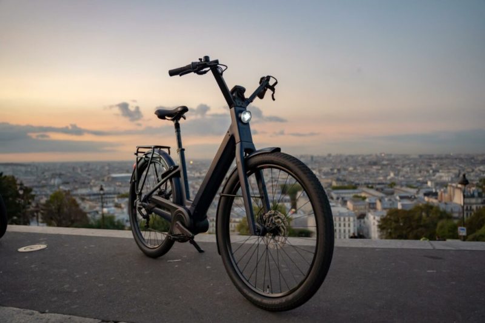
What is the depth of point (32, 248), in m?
3.775
